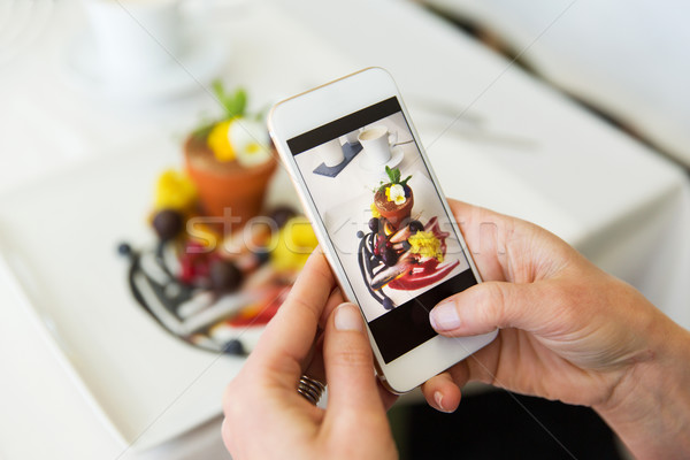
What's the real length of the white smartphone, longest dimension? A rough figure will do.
around 16 centimeters
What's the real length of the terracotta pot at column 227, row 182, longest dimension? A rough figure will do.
around 6 centimeters
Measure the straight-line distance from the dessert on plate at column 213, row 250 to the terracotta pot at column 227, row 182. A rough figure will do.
My estimate is 5 centimeters.
